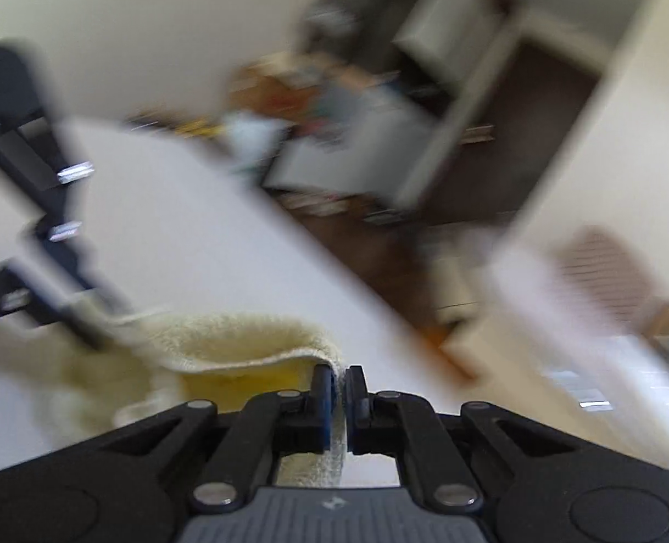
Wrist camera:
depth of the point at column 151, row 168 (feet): 1.4
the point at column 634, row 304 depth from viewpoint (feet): 4.2
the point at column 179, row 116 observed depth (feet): 6.0
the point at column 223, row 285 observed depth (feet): 1.0
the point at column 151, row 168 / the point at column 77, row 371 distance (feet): 1.1
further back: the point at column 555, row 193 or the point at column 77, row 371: point at column 555, row 193
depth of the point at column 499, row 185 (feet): 10.0
